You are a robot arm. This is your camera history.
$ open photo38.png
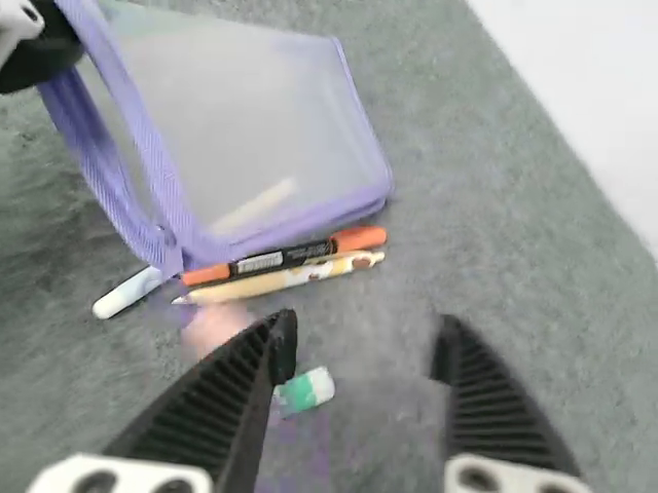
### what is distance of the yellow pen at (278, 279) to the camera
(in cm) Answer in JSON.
{"result_cm": 29.2}

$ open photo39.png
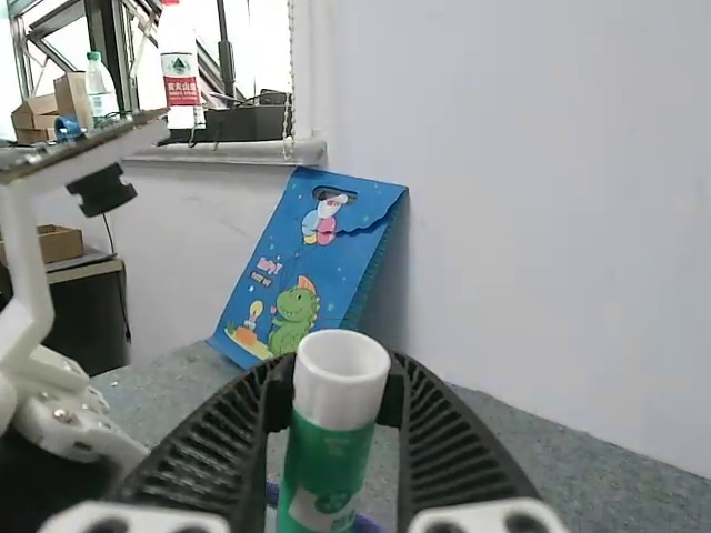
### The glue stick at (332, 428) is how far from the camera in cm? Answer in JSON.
{"result_cm": 11.2}

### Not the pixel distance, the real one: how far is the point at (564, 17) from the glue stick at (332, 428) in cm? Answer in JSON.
{"result_cm": 42.9}

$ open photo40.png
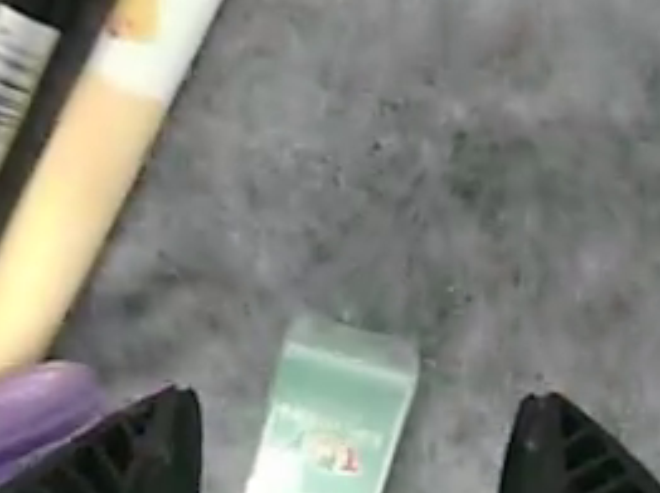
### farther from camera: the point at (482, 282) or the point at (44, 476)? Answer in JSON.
{"result": "point at (482, 282)"}

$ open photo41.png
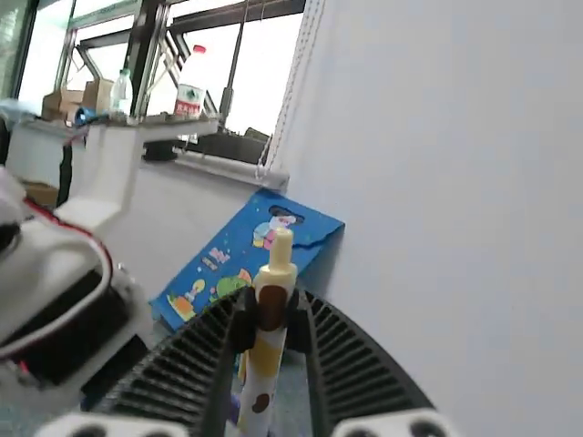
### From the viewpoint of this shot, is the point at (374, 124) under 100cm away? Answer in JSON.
{"result": true}

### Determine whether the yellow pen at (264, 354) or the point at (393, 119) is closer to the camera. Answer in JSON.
{"result": "yellow pen at (264, 354)"}

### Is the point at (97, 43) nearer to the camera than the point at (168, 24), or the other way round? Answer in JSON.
{"result": "point at (168, 24)"}

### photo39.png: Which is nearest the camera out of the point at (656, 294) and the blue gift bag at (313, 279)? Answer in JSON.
{"result": "point at (656, 294)"}

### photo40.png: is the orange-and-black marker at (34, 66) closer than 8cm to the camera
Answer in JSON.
{"result": false}

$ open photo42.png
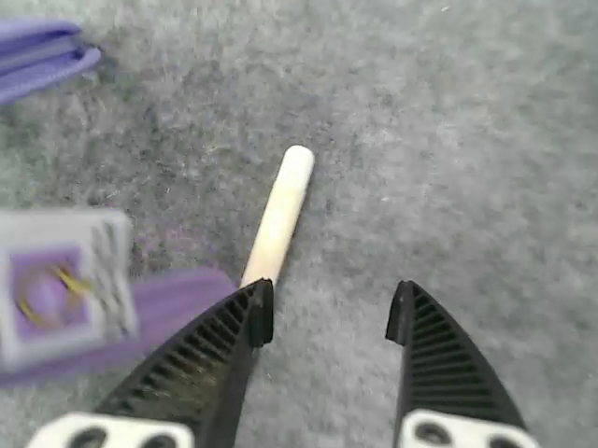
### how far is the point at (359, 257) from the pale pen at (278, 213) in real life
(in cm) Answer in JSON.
{"result_cm": 3.7}

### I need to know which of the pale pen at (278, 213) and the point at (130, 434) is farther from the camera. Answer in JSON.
{"result": "pale pen at (278, 213)"}

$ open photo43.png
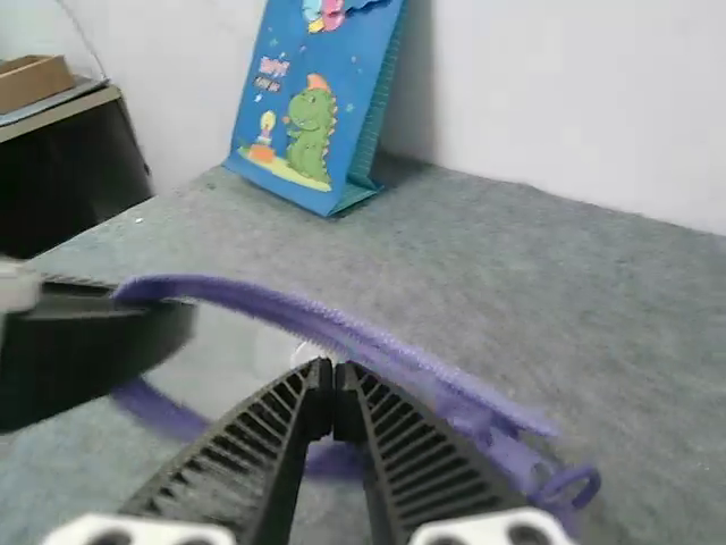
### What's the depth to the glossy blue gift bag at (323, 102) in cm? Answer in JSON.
{"result_cm": 52.0}

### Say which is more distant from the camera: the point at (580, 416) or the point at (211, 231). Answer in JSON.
{"result": "point at (211, 231)"}

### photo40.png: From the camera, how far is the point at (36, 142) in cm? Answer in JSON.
{"result_cm": 14.8}

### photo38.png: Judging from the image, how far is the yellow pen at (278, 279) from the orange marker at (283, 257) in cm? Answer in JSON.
{"result_cm": 1.5}

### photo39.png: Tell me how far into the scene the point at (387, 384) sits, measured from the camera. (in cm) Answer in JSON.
{"result_cm": 11.8}

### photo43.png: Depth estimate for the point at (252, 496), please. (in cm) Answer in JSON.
{"result_cm": 8.3}

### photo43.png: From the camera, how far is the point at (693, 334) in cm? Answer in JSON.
{"result_cm": 33.9}

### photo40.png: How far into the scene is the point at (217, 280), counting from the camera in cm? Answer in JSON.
{"result_cm": 15.2}

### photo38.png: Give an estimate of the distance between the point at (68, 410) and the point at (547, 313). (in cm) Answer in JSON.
{"result_cm": 34.6}

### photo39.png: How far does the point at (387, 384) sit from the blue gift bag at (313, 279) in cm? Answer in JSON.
{"result_cm": 47.2}

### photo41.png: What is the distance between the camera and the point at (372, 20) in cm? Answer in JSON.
{"result_cm": 60.2}

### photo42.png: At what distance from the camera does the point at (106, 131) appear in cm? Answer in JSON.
{"result_cm": 18.6}

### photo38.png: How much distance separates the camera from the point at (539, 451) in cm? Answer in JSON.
{"result_cm": 7.9}

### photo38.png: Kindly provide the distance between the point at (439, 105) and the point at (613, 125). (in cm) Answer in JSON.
{"result_cm": 16.6}

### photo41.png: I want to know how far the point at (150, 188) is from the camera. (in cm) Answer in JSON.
{"result_cm": 100.1}

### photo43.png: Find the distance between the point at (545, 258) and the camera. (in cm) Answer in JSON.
{"result_cm": 42.4}

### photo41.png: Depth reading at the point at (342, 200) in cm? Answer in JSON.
{"result_cm": 59.8}

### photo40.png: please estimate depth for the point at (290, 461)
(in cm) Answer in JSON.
{"result_cm": 14.5}

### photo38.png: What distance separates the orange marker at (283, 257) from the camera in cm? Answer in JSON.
{"result_cm": 29.7}

